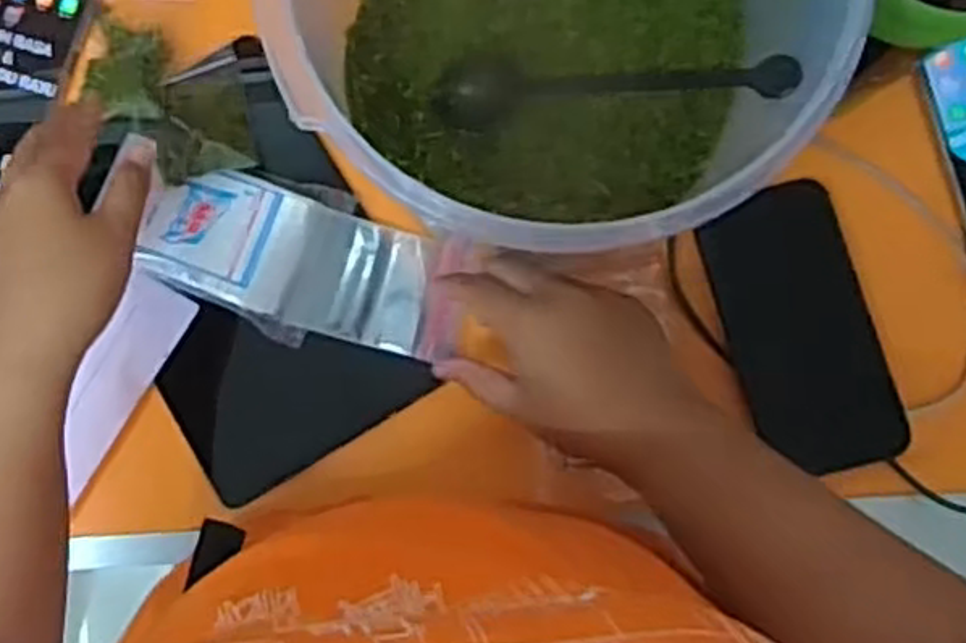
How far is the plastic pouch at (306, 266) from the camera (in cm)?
65.3
